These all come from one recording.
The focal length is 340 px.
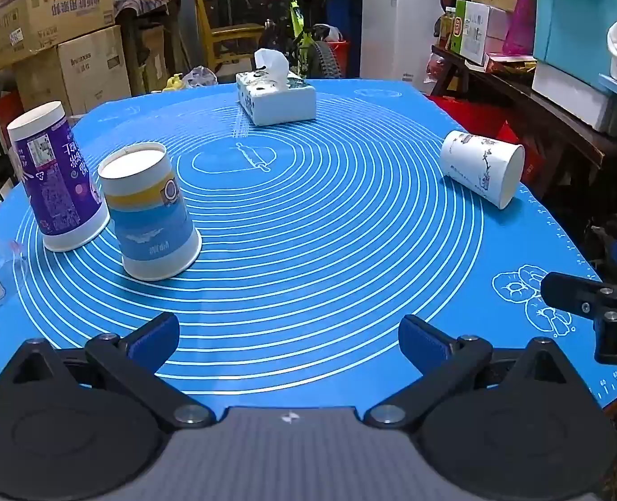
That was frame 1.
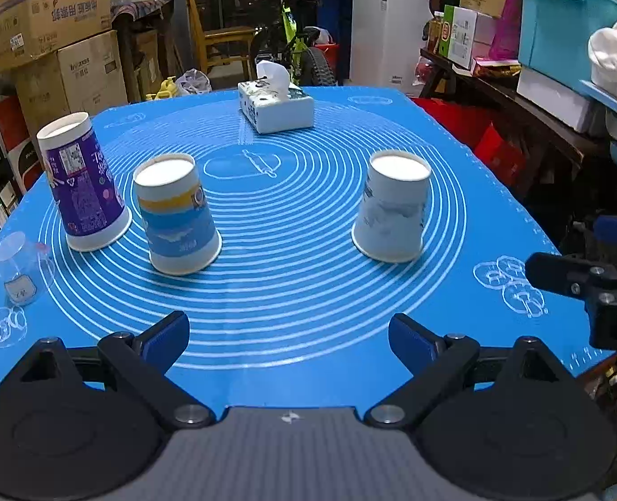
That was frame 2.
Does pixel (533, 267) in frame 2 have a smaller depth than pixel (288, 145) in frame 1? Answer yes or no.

Yes

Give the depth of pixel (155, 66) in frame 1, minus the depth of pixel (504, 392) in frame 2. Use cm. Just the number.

128.6

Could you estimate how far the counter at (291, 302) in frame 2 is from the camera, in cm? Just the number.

24.5

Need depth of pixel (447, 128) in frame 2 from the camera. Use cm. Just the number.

101.7

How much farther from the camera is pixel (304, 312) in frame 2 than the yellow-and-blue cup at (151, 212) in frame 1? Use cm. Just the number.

4.3

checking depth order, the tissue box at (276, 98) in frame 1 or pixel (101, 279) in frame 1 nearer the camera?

pixel (101, 279) in frame 1

